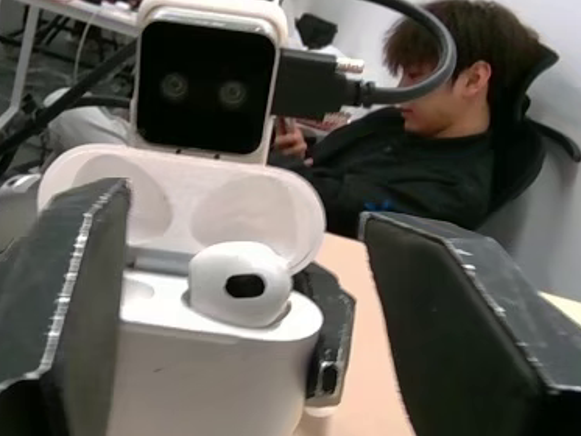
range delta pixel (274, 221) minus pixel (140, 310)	39 millimetres.
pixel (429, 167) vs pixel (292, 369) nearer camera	Pixel (292, 369).
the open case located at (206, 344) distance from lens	115 millimetres.
